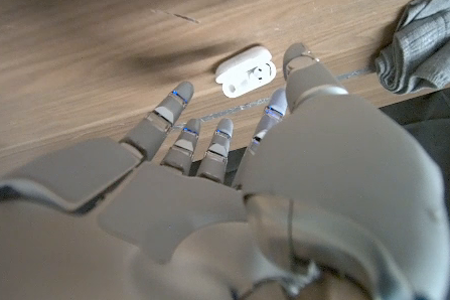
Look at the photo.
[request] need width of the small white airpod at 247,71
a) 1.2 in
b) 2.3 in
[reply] b
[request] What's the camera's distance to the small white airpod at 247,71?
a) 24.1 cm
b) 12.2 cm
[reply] a
